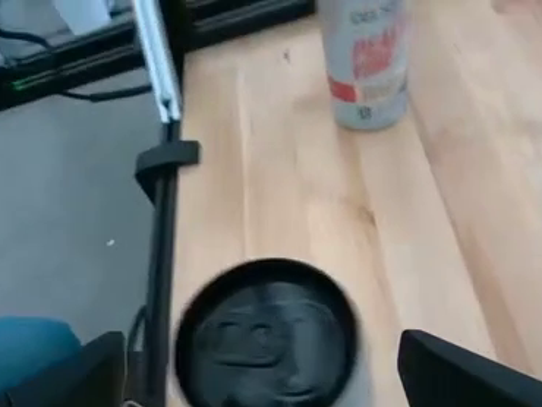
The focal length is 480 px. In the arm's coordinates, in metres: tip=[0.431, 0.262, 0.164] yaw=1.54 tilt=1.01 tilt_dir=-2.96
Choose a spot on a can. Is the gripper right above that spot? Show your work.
Can: pixel (267, 359)
Where the gripper would land: (286, 375)
Offset right in the image: about -0.004 m
Offset up in the image: about 0.004 m
Image right, in the arm's axes = (cos(yaw), sin(yaw)) = (cos(1.54), sin(1.54)) = (0.031, 1.000)
Image up, in the arm's axes = (-sin(yaw), cos(yaw)) = (-1.000, 0.031)
Move = offset right * image right + offset up * image up = -0.004 * (0.031, 1.000) + 0.004 * (-1.000, 0.031) = (-0.004, -0.004) m
New position = tip + move = (0.431, 0.262) + (-0.004, -0.004) = (0.427, 0.258) m
Length of the move = sqrt((-0.004)^2 + (-0.004)^2) = 0.006 m
Lined up (within 0.02 m)? 0.006 < 0.02, so yes
